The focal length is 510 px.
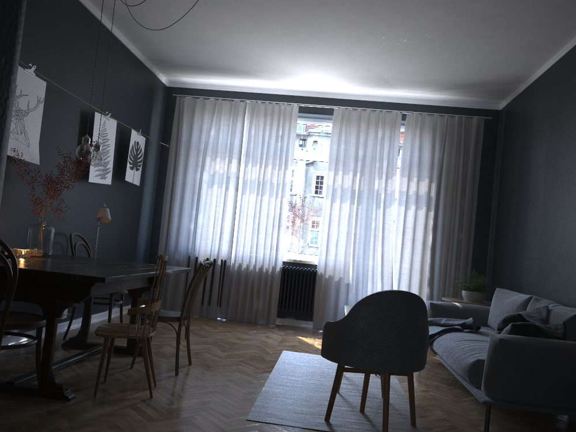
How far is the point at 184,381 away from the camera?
3.45 meters

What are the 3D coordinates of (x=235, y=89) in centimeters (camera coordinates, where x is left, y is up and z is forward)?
(69, 166, 670)

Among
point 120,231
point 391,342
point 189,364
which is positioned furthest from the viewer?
point 120,231

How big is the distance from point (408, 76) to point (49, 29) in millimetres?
3622

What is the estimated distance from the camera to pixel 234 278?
6.32m

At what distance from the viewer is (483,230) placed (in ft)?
20.6

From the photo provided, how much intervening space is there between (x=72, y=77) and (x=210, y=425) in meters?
3.30

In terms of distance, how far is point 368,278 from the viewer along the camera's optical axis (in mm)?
6169

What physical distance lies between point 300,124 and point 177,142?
164 cm

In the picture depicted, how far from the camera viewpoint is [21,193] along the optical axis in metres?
3.92

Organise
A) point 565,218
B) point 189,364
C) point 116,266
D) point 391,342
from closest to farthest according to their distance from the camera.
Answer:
point 391,342 < point 116,266 < point 189,364 < point 565,218

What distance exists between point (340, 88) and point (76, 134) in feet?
10.5

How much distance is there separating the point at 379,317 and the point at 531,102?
367 centimetres

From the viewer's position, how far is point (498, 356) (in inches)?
115

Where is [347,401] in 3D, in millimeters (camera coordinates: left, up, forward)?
(-397, -1231, 3367)

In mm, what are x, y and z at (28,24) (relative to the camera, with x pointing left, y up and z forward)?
(1945, 1430, 3829)

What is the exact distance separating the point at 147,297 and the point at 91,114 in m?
2.69

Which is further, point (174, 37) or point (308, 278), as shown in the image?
point (308, 278)

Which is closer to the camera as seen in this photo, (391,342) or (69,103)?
(391,342)

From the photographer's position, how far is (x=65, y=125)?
14.6 feet

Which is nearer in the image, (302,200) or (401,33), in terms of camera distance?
(401,33)

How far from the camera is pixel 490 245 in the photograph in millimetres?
6229

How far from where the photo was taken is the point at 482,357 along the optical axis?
328 cm
